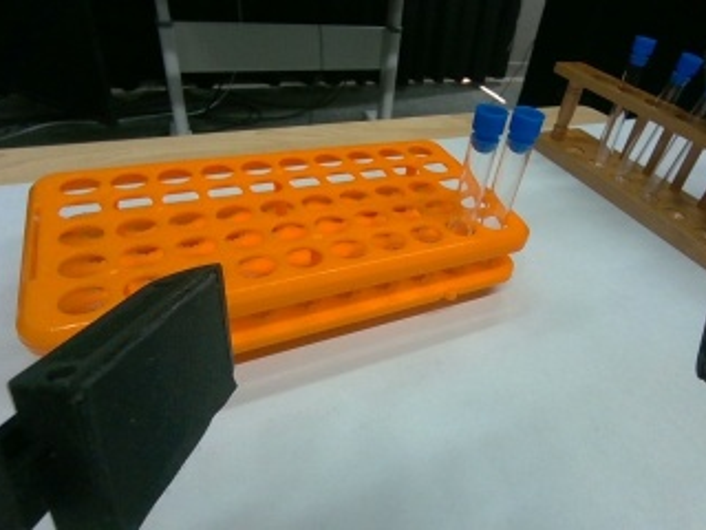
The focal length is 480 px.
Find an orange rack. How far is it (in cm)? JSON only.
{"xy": [321, 224], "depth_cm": 25.9}
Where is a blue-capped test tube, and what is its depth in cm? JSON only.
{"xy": [528, 118], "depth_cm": 23.2}
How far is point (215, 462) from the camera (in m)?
0.20
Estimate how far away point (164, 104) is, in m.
1.88
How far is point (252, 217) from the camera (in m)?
0.25
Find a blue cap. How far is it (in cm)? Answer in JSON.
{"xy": [640, 49], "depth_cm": 39.0}
